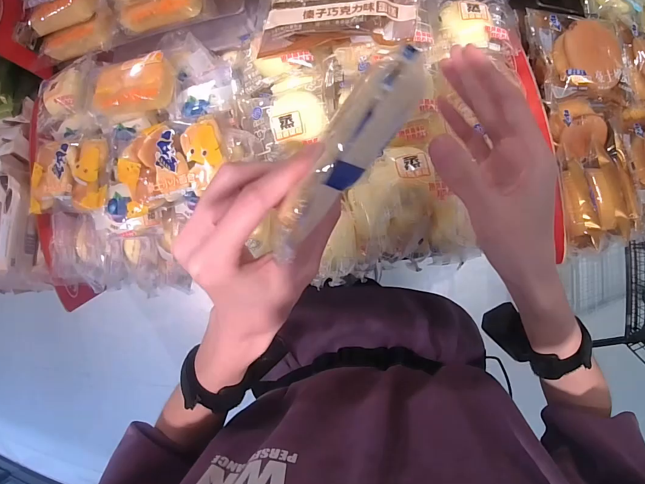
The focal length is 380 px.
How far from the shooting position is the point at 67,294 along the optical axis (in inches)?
15.60

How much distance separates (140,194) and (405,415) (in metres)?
0.31

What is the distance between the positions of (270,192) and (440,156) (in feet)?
0.29

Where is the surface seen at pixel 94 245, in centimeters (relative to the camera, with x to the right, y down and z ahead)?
(-26.5, 0.7, 37.6)

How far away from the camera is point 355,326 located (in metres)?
0.42

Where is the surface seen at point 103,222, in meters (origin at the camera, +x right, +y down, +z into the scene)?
(-0.226, -0.018, 0.338)

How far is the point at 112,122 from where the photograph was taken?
34.3cm

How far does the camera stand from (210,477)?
21.8 cm

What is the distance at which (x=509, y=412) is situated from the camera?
24.5cm

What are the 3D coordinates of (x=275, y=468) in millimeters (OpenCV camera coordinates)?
(-32, 149, 213)

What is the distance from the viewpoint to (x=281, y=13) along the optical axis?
11.84 inches

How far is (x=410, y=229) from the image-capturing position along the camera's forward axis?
0.35 metres

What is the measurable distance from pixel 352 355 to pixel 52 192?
0.37 metres

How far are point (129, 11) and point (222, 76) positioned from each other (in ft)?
0.44

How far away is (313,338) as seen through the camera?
0.45m

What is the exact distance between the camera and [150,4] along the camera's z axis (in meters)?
0.30
